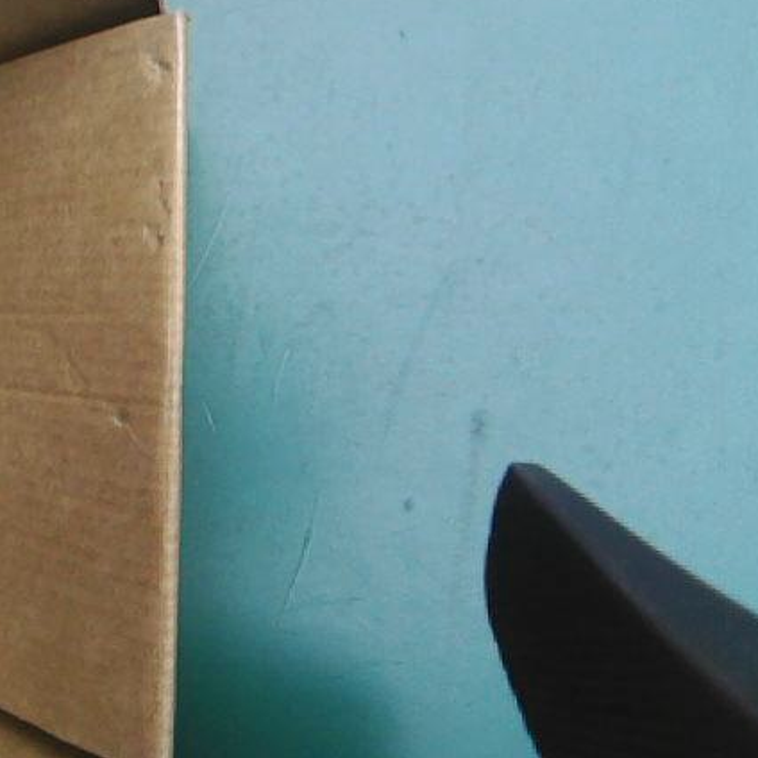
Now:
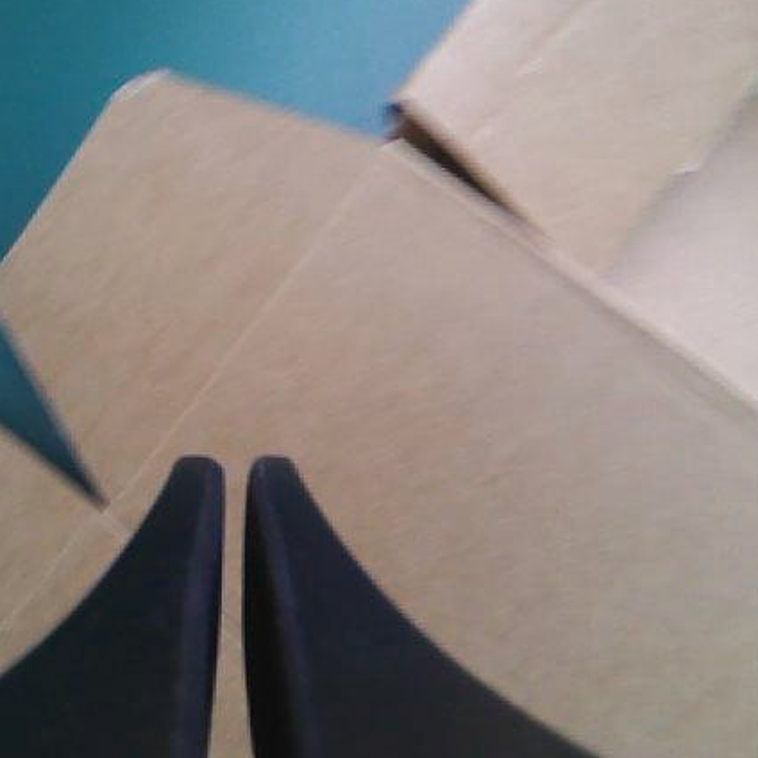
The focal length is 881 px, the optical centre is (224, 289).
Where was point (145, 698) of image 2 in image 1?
on the gripper
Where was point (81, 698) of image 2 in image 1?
on the gripper
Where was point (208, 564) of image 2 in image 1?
on the gripper
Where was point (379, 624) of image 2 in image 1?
on the gripper
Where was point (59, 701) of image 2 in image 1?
on the gripper
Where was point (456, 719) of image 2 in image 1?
on the gripper
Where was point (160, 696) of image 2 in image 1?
on the gripper
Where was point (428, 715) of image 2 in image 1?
on the gripper
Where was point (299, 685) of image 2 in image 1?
on the gripper
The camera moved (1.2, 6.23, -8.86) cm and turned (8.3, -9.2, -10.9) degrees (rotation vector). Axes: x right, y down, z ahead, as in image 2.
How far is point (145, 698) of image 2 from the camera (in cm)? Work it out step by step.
Match in image 1: it moves with the camera, so can't triangulate
Depth by eye: about 6.6 cm
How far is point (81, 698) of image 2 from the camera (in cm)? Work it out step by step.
Match in image 1: it moves with the camera, so can't triangulate
Depth by eye: about 6.6 cm
